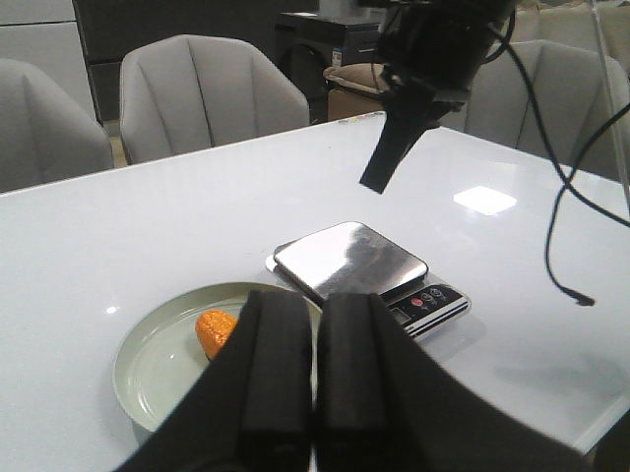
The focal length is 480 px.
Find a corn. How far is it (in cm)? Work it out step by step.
Pixel: (217, 331)
Edges: (201, 345), (224, 312)
Size in pixels = √((224 - 201)² + (345 - 312)²) = 40 px
Actual size ≈ 3.6 cm
Depth = focal length · actual size / size in pixels = 480 · 3.6 / 40 = 43.2 cm
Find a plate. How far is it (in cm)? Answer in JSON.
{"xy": [149, 364], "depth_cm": 43.9}
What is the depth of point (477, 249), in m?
0.641
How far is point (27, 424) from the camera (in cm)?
39.6
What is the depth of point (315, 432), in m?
0.080
